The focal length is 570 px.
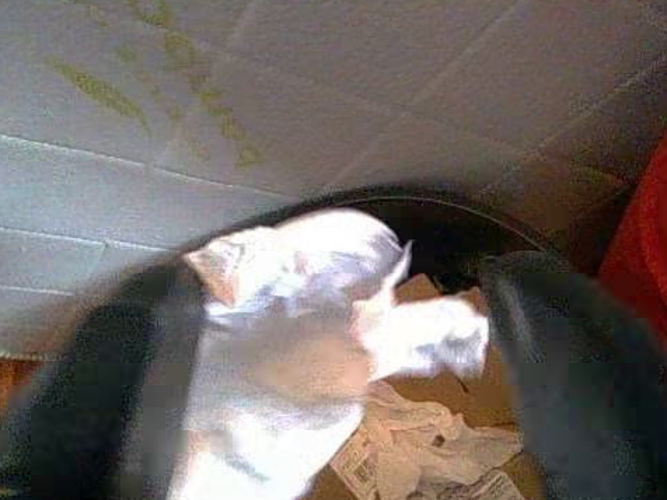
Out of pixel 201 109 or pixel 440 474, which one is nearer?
pixel 201 109

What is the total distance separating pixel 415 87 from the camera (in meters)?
0.300

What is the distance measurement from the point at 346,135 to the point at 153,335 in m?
0.277

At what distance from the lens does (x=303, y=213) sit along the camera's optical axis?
16.38 inches

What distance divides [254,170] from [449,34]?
0.503 feet

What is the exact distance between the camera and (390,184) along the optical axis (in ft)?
1.304

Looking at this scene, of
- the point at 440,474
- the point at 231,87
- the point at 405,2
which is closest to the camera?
the point at 405,2

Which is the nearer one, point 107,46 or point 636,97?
point 107,46

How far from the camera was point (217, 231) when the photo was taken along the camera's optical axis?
44.0 cm

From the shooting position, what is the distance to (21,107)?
0.278 metres

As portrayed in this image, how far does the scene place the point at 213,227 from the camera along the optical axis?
1.427ft

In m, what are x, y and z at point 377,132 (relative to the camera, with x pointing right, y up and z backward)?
(0.026, 0.070, -0.336)

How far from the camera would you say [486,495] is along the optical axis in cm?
39.6

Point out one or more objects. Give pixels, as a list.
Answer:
- blurred white paper wad (297, 335)

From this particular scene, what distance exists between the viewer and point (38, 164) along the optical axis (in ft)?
1.081

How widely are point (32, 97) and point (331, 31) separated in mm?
146

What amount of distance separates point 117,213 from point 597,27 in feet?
1.050

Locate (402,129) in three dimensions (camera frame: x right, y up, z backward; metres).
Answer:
(0.041, 0.072, -0.338)
